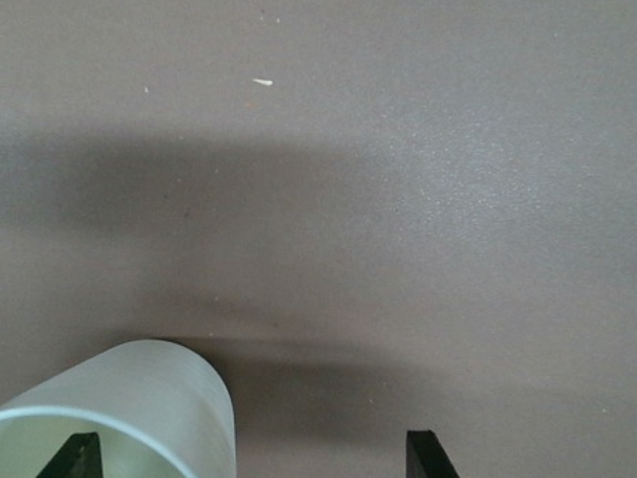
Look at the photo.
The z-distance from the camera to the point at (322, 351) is 0.19 meters.
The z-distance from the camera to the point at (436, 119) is 0.18 meters.
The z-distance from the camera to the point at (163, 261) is 0.19 meters.
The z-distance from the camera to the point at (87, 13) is 0.18 meters.
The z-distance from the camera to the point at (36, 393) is 0.12 meters.
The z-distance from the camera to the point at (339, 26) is 0.18 meters.
